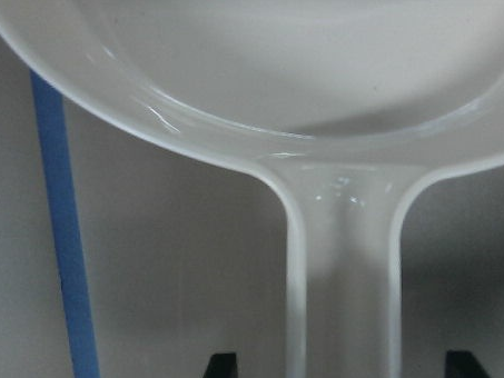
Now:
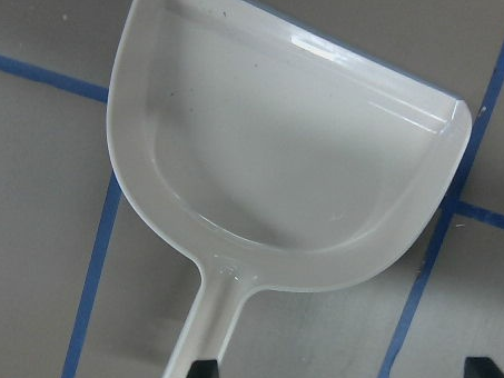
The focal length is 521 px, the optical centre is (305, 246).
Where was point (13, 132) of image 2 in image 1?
out of view
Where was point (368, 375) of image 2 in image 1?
out of view
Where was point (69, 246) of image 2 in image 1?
[19, 271]
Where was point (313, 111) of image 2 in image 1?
out of view
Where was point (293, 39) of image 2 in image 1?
out of view
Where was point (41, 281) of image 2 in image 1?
out of view
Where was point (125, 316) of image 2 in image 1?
[164, 361]
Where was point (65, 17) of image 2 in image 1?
out of view
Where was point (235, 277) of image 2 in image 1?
[345, 197]
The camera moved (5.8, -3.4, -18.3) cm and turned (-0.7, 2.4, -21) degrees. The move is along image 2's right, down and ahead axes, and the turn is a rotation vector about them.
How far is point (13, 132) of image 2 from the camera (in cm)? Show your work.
In image 1: out of view, so can't triangulate
Estimated depth ≈ 35.6 cm
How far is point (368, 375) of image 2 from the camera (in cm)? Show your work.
In image 1: out of view, so can't triangulate
Estimated depth ≈ 41.9 cm
